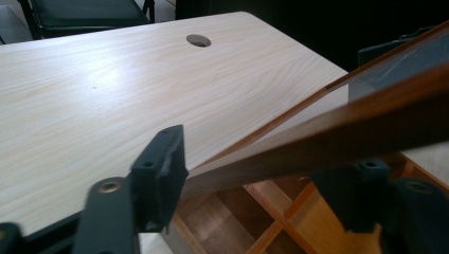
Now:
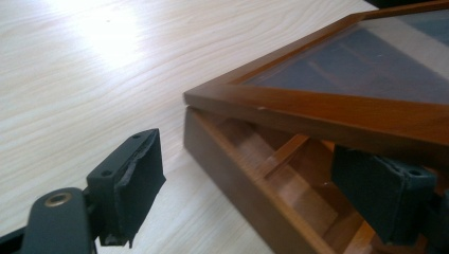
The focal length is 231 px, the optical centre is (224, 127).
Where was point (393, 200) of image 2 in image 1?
on the gripper
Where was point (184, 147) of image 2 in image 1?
hidden
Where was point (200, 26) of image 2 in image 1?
[182, 92]
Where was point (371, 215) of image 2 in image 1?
on the gripper
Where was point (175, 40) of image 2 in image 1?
[157, 107]
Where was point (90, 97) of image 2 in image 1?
[69, 172]
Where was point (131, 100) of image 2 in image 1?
[111, 173]
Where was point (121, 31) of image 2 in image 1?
[105, 98]
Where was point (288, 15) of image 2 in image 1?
[264, 78]
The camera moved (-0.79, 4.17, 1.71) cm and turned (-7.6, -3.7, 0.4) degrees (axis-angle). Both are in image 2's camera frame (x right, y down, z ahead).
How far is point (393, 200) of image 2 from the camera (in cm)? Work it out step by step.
In image 1: it moves with the camera, so can't triangulate
Estimated depth ≈ 6.7 cm
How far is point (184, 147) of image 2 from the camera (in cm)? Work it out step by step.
In image 1: hidden, so can't triangulate
Estimated depth ≈ 20.2 cm
